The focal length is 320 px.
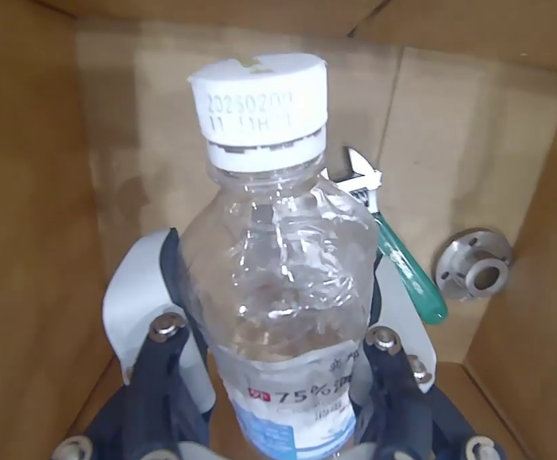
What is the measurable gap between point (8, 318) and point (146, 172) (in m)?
0.109

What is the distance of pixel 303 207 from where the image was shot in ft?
0.303

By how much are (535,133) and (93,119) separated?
0.905 feet

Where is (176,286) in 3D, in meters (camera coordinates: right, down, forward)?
(-0.034, 0.019, 0.105)

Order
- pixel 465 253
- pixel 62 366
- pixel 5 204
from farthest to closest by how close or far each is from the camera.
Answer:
pixel 465 253 > pixel 62 366 > pixel 5 204

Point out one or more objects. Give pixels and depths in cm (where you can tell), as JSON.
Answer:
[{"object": "clear plastic bottle", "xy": [266, 219]}, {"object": "metal flange", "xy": [474, 272], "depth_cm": 20.8}, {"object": "white cap", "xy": [259, 104], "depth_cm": 7.5}, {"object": "green-handled wrench", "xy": [407, 269]}]

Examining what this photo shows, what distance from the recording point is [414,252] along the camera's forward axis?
0.753 feet

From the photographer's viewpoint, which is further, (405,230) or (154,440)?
(405,230)

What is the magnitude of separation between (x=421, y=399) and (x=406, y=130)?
0.557 ft

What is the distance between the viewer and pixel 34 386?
154 mm

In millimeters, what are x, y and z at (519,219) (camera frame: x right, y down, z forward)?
(168, -8, 219)

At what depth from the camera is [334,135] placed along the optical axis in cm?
20.2

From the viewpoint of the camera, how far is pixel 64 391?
0.584ft

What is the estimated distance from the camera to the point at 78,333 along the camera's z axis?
0.630 ft

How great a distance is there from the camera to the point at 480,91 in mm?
196

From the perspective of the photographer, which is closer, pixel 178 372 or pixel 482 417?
pixel 178 372

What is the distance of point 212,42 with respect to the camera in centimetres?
18.4

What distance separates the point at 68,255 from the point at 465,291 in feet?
0.850
